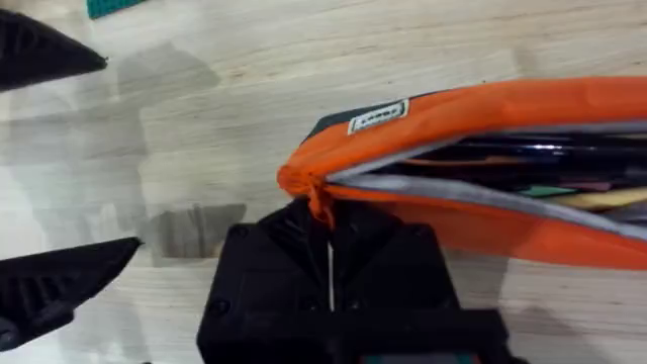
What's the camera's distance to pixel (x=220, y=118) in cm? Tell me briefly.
Depth: 30.0 centimeters.

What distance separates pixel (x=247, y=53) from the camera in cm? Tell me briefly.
Roughly 29.1 centimeters from the viewpoint.

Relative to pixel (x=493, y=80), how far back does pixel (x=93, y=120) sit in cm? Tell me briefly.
About 10.5 centimeters.

